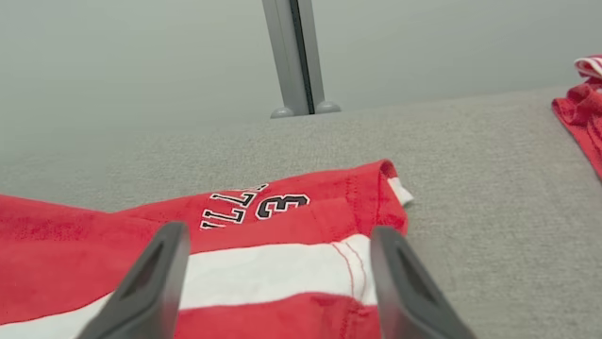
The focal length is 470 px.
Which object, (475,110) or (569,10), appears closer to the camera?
(475,110)

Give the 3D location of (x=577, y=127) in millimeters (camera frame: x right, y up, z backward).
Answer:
(185, 27, -318)

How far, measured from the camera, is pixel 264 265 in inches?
6.98

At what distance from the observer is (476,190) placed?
0.27 metres

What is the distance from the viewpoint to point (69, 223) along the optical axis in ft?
0.79

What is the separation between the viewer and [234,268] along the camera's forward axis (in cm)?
17.8

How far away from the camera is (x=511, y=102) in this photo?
383 mm

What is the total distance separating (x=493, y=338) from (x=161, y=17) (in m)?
0.62

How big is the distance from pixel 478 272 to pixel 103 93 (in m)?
0.68

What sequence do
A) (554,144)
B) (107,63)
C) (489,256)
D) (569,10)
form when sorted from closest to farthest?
1. (489,256)
2. (554,144)
3. (569,10)
4. (107,63)

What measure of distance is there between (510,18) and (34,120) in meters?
0.75

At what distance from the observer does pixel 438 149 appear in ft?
1.06

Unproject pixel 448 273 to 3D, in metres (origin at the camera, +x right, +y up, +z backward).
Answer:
(0.070, -0.050, -0.220)

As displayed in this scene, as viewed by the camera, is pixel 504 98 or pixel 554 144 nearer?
pixel 554 144

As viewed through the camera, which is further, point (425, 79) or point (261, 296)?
point (425, 79)

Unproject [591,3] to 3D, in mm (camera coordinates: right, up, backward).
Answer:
(358, 205, -599)

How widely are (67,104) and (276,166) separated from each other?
1.886ft

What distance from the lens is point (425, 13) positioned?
631mm

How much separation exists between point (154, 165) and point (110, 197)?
0.05 metres

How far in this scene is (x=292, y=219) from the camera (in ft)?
0.76

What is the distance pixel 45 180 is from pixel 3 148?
55.5cm

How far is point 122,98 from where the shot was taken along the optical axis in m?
0.75

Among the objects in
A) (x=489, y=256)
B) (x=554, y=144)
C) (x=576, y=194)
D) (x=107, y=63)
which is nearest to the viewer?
(x=489, y=256)
